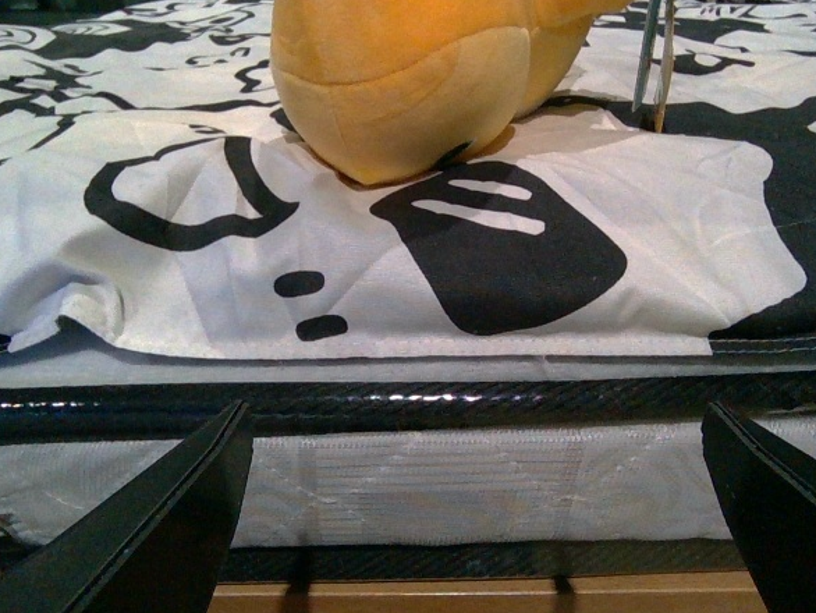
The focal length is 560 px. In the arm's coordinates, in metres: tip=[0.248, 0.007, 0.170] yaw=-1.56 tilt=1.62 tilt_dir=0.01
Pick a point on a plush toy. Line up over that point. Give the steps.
Plush toy: at (410, 59)
Going straight down, the gripper lands at: (473, 448)
Gap right in the image: about -0.013 m
Gap up in the image: about 0.120 m
Image right, in the arm's axes = (cos(yaw), sin(yaw)) = (cos(-1.56), sin(-1.56)) = (0.011, -1.000)
Image up, in the arm's axes = (-sin(yaw), cos(yaw)) = (1.000, 0.011)
Move = gap right * image right + gap up * image up = -0.013 * (0.011, -1.000) + 0.120 * (1.000, 0.011) = (0.120, 0.014) m
New position = tip + move = (0.248, 0.007) + (0.120, 0.014) = (0.368, 0.021) m
Distance to move = sqrt(0.120^2 + 0.014^2) = 0.121 m
Lined up to begin with (within 0.02 m)? 0.121 >= 0.02, so no
